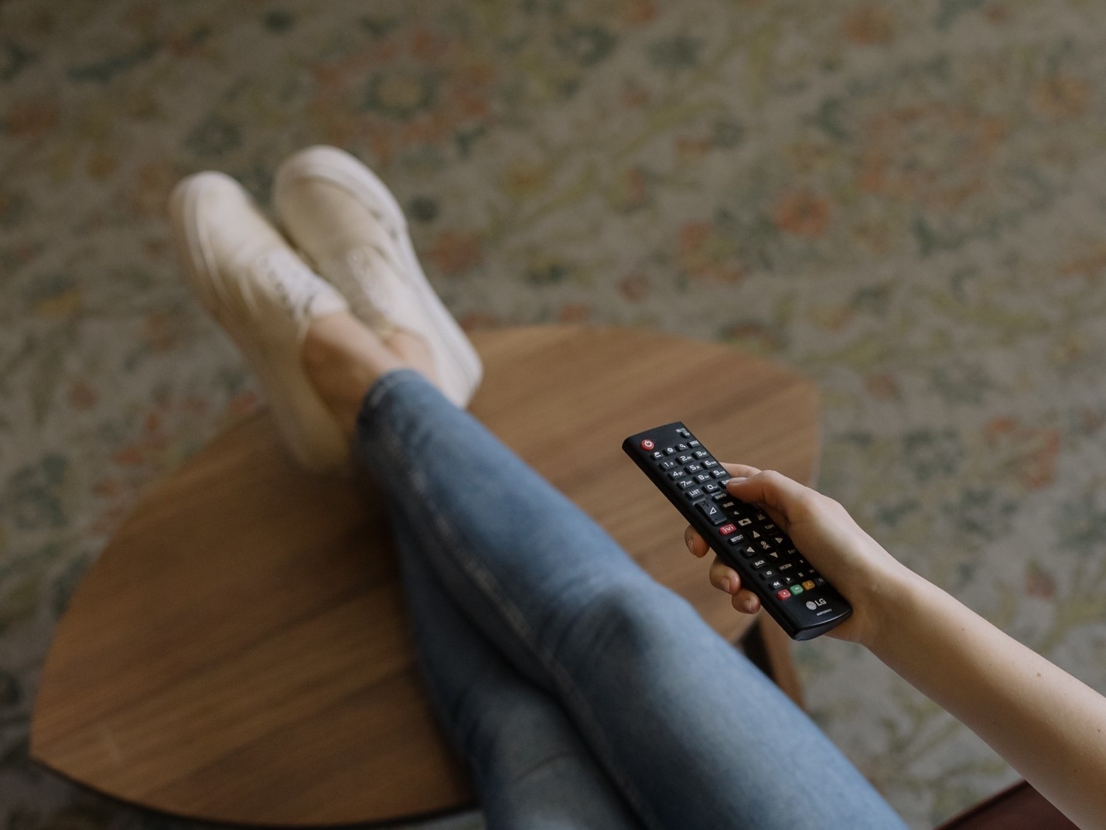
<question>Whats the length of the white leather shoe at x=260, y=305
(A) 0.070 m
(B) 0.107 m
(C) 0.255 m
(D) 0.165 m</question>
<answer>(C)</answer>
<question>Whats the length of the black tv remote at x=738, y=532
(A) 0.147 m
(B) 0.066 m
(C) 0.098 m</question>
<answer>(A)</answer>
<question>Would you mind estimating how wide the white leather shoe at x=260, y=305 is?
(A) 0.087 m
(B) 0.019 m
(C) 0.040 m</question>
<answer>(A)</answer>
